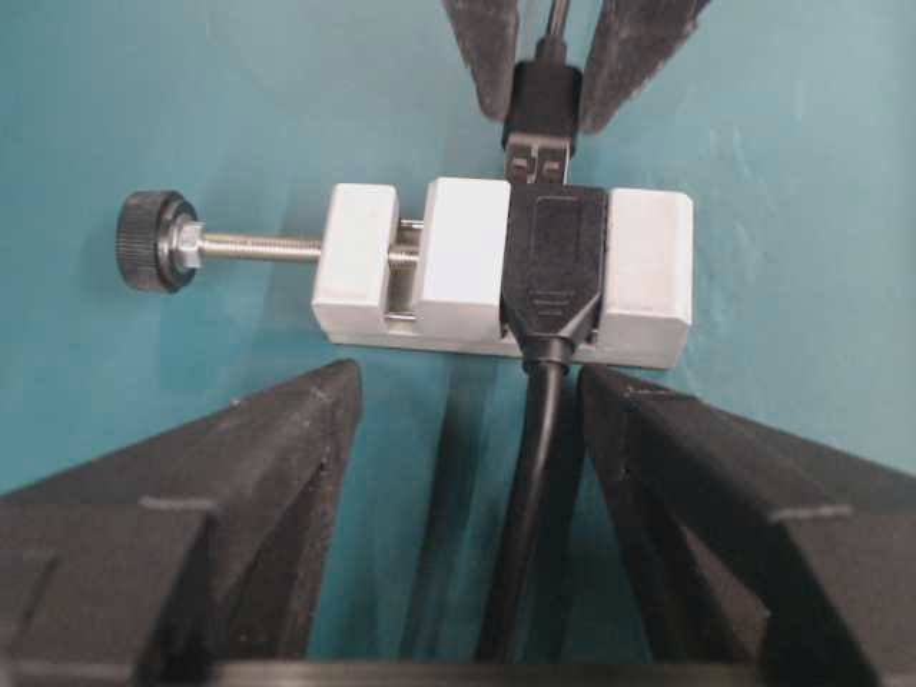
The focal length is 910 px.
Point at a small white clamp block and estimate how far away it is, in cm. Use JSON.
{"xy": [351, 279], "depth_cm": 16.4}
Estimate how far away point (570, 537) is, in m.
0.163
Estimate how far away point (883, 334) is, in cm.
17.6
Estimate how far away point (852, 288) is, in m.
0.181
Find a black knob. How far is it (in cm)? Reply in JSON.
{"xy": [150, 215], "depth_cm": 16.7}
